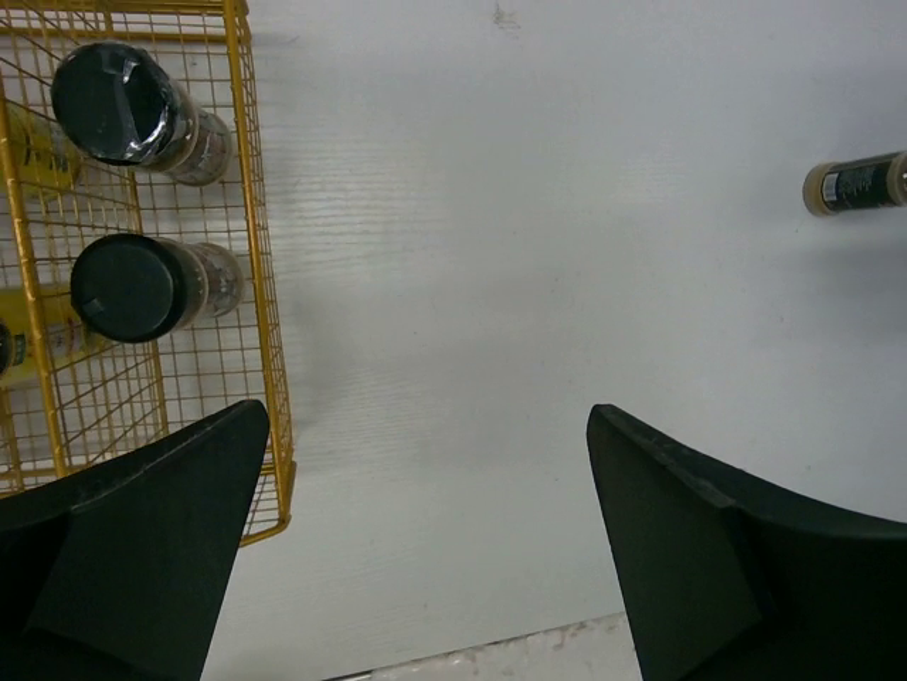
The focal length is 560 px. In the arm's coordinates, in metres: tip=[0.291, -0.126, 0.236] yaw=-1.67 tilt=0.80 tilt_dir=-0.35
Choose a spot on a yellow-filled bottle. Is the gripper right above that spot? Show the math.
Yellow-filled bottle: at (46, 156)
Spot straight below the gripper: (356, 338)
Error right in the image ≈ -0.142 m
Error up in the image ≈ 0.091 m
Image right, in the arm's axes = (cos(yaw), sin(yaw)) = (cos(-1.67), sin(-1.67)) = (-0.099, -0.995)
Image up, in the arm's axes = (-sin(yaw), cos(yaw)) = (0.995, -0.099)
Move = error right · image right + error up · image up = -0.142 · (-0.099, -0.995) + 0.091 · (0.995, -0.099) = (0.105, 0.132) m
New position = tip + move = (0.291, -0.126) + (0.105, 0.132) = (0.396, 0.006) m
Distance to move = √(0.105² + 0.132²) = 0.169 m
Lined up (within 0.02 m)? 0.169 ≥ 0.02, so no
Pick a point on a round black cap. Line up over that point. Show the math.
Round black cap: at (128, 283)
Spot straight below the gripper: (356, 338)
Error right in the image ≈ -0.093 m
Error up in the image ≈ 0.035 m
Image right, in the arm's axes = (cos(yaw), sin(yaw)) = (cos(-1.67), sin(-1.67)) = (-0.099, -0.995)
Image up, in the arm's axes = (-sin(yaw), cos(yaw)) = (0.995, -0.099)
Move = error right · image right + error up · image up = -0.093 · (-0.099, -0.995) + 0.035 · (0.995, -0.099) = (0.044, 0.089) m
New position = tip + move = (0.291, -0.126) + (0.044, 0.089) = (0.335, -0.037) m
Distance to move = √(0.044² + 0.089²) = 0.099 m
Lined up to begin with (within 0.02 m)? 0.099 ≥ 0.02, so no
